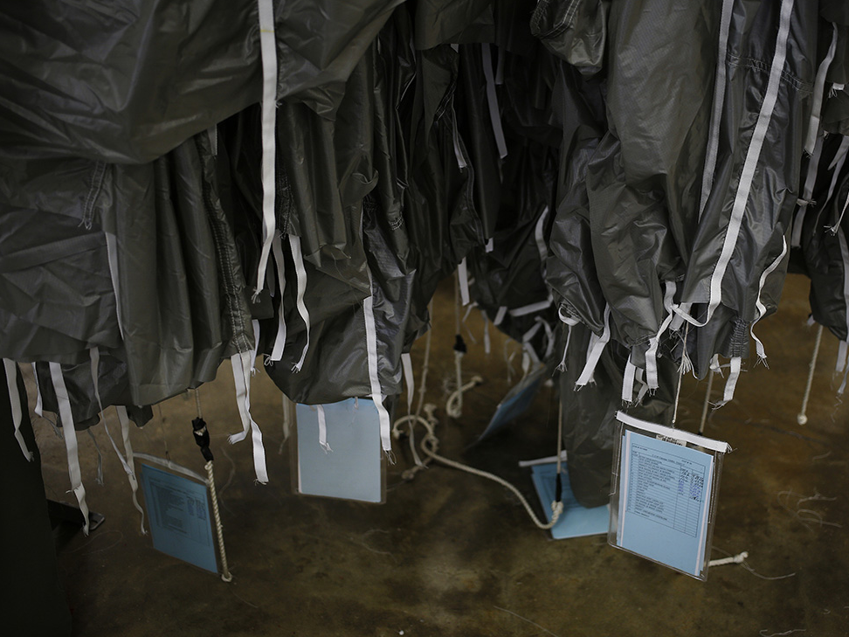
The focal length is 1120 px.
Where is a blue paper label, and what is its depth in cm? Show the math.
Location: (179, 516)
Endpoints: (144, 463), (209, 571)
Apparent size = √((209 − 144)² + (571 − 463)²) = 126 px
Physical size ≈ 21.6 cm
Depth = focal length × physical size ÷ apparent size = 1120 × 21.6 ÷ 126 = 192.0 cm
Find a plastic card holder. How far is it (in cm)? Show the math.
Location: (664, 494)
Endpoints: (653, 425), (676, 569)
Apparent size = √((676 − 653)² + (569 − 425)²) = 146 px
Physical size ≈ 24.3 cm
Depth = focal length × physical size ÷ apparent size = 1120 × 24.3 ÷ 146 = 186.4 cm
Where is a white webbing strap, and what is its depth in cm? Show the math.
Location: (108, 433)
Endpoints: (92, 348), (144, 532)
Apparent size = √((144 − 92)² + (532 − 348)²) = 191 px
Physical size ≈ 31.4 cm
Depth = focal length × physical size ÷ apparent size = 1120 × 31.4 ÷ 191 = 184.1 cm
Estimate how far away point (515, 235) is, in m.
2.194
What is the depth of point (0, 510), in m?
1.813
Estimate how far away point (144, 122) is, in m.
1.392
